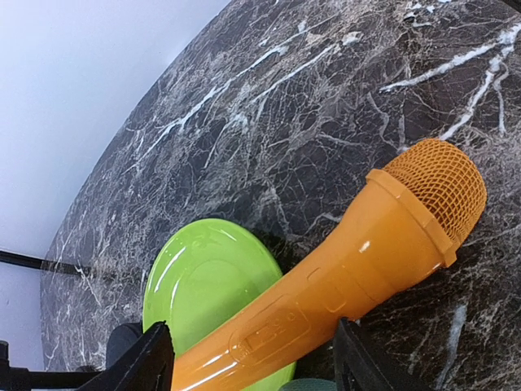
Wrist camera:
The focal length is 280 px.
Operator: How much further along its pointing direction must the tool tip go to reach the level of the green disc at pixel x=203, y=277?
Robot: ~8.8 centimeters
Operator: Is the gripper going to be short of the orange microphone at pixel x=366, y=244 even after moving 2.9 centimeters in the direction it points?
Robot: No
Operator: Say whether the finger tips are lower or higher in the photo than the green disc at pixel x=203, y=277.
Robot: Lower
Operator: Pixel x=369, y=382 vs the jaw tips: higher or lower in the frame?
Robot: Lower
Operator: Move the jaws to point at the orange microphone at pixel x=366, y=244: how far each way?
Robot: 4.0 centimeters to the right / 3.2 centimeters up
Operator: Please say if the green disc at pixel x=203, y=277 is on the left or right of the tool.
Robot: Left
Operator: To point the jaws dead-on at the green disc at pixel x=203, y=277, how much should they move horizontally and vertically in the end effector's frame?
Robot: 3.6 centimeters to the left / 5.0 centimeters down
